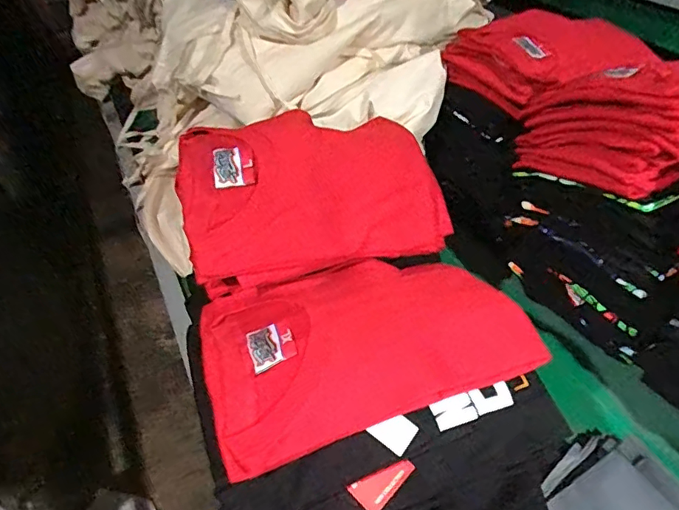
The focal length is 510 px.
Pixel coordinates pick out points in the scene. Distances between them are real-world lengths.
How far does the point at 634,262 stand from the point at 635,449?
220mm

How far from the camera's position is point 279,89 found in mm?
817

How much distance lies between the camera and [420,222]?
1.892ft

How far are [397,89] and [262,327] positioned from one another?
1.640ft

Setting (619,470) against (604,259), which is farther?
(604,259)

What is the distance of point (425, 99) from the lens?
81.1 cm

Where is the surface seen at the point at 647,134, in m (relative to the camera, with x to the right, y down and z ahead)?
(0.347, -0.135, 0.579)

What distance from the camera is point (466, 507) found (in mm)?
435

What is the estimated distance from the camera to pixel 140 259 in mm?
838

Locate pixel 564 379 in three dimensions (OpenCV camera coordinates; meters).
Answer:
(0.311, 0.172, 0.711)

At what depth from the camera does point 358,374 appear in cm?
41.9

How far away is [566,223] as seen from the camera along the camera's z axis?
2.341ft

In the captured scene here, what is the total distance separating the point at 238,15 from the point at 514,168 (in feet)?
1.77

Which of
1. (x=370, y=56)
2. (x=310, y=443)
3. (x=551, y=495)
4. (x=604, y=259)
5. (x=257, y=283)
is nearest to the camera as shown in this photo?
(x=310, y=443)

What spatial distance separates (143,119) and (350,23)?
843 mm

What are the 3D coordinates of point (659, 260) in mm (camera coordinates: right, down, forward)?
(385, 7, 618)

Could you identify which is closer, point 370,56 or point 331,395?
point 331,395

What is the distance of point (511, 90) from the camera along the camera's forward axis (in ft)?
2.37

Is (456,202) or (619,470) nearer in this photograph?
(619,470)

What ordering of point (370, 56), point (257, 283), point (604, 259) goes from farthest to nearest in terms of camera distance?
point (370, 56), point (604, 259), point (257, 283)

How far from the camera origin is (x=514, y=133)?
772 millimetres

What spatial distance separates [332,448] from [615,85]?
1.761 feet

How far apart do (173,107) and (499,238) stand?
67.7 centimetres
